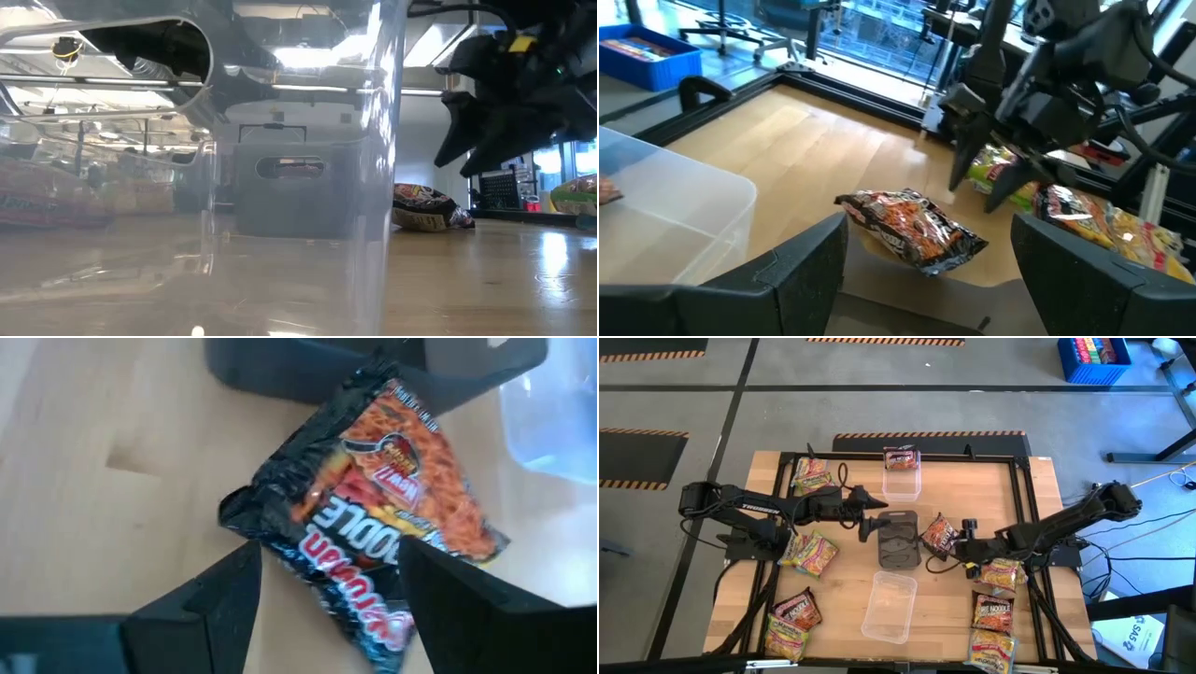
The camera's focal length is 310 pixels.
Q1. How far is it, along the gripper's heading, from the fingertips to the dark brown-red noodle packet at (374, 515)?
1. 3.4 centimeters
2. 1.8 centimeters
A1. 1. 3.4 centimeters

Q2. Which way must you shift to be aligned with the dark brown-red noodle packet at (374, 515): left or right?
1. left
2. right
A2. 2. right

